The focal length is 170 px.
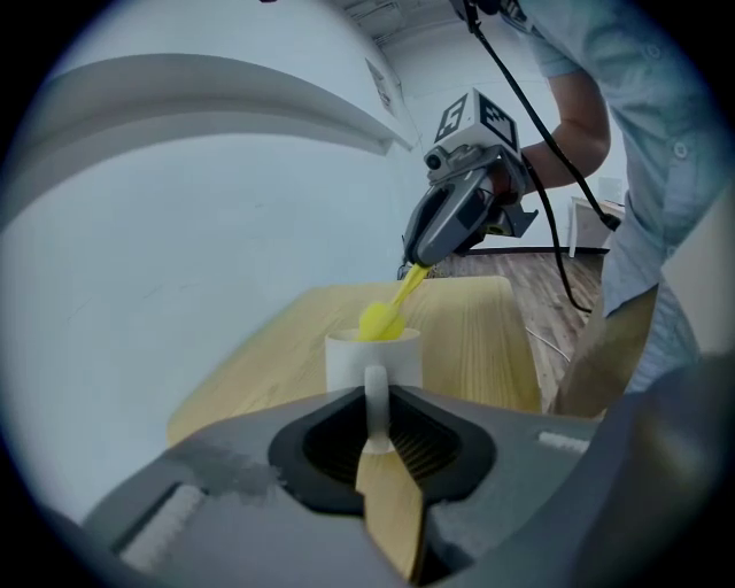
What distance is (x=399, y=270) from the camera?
58.52 inches

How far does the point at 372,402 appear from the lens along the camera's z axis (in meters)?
0.093

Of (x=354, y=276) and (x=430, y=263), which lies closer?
(x=430, y=263)

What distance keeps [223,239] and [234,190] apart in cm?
15.0

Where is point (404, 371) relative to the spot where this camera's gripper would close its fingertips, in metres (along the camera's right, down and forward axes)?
(0.017, 0.001, 0.008)

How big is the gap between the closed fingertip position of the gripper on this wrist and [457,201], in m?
0.151

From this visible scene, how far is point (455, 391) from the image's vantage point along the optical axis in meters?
0.167

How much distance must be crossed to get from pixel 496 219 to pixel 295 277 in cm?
58.8

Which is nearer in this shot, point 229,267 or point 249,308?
point 229,267

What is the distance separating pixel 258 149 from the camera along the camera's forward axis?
40.3 centimetres

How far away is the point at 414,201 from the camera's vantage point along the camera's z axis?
1.631 metres

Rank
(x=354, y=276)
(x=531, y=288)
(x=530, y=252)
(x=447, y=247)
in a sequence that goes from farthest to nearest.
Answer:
(x=530, y=252)
(x=531, y=288)
(x=354, y=276)
(x=447, y=247)

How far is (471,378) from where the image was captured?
17.2cm

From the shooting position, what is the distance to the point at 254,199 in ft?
1.397

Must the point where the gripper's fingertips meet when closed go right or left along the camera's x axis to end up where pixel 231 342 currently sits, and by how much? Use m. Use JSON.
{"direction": "left", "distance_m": 0.384}

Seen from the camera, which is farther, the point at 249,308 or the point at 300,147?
the point at 300,147

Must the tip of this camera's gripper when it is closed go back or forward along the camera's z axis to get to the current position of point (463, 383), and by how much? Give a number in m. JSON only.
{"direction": "forward", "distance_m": 0.062}

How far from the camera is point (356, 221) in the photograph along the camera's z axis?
3.019 feet

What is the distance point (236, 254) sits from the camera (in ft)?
1.305

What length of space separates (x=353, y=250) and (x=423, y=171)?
1.569m

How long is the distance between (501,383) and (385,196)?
143.3cm

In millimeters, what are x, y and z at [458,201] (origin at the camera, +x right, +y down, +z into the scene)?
(75, -80, 127)

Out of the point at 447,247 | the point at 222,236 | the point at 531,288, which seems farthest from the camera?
the point at 531,288

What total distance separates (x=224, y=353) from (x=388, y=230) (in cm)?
128.0

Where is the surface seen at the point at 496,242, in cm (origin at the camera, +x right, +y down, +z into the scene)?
(160.4, -68.3, 187.0)

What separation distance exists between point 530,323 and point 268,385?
1.418 m

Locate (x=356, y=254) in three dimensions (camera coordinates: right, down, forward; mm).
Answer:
(-75, -231, 931)
